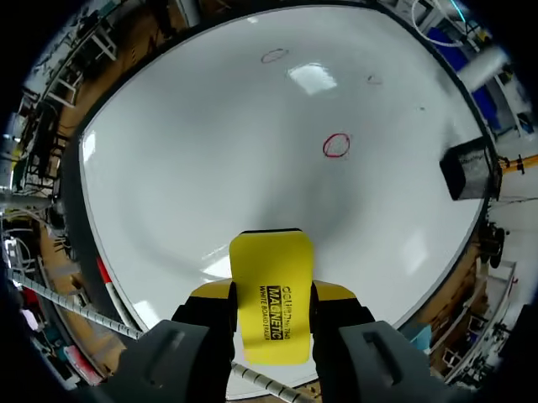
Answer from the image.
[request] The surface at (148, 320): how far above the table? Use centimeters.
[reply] Approximately 0.0 cm.
